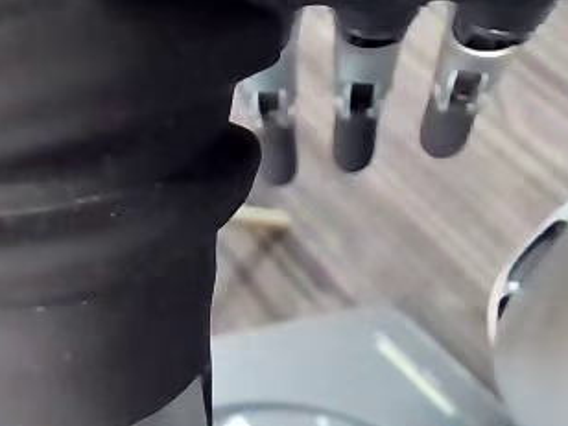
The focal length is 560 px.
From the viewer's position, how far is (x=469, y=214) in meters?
0.627

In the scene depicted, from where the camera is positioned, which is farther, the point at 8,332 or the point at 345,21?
the point at 345,21

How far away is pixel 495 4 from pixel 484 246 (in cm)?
55.6

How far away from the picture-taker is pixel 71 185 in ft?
0.176

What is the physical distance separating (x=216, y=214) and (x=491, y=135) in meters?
0.604

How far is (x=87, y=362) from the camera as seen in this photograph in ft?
0.204

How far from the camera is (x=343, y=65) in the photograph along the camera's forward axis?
0.496 feet

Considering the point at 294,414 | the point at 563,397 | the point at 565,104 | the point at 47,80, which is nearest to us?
the point at 47,80

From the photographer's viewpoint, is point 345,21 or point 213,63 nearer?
point 213,63

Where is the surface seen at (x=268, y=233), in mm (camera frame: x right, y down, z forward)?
(-21, 28, 776)

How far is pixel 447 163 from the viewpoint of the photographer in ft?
2.099

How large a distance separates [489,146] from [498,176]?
35mm

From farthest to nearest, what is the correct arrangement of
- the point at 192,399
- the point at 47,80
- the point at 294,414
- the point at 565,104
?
the point at 565,104 → the point at 294,414 → the point at 192,399 → the point at 47,80

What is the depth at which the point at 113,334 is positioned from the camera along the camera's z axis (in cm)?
6.2

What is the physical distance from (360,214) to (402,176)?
0.243ft

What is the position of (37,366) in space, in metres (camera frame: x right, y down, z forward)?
(-0.025, 0.016, 0.061)

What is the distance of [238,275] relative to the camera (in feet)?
2.632

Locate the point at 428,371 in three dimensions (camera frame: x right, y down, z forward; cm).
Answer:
(14.6, 16.0, 55.4)

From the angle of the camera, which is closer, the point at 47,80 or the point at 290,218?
the point at 47,80

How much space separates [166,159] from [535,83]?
2.016ft

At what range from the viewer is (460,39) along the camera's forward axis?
0.438 feet

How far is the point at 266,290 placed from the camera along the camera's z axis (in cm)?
77.9

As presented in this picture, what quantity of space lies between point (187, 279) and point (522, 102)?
0.607 metres
